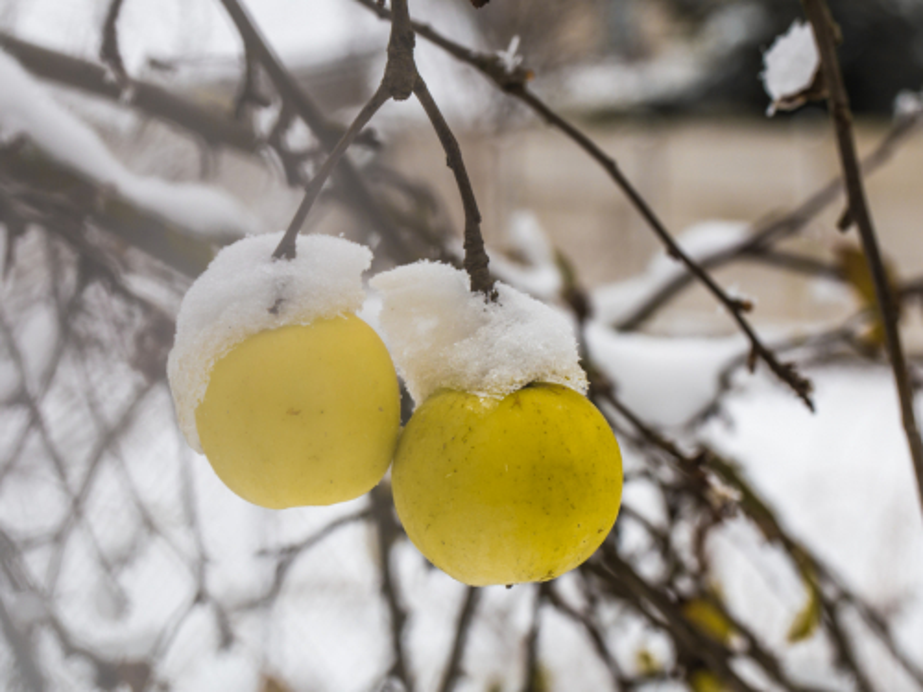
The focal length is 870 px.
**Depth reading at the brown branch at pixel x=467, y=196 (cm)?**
24.5cm

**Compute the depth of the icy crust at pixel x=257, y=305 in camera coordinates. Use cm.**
24.5cm

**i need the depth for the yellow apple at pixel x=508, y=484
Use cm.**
23.2cm

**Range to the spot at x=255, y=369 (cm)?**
23.9cm

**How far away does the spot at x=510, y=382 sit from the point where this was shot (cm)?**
25.0cm

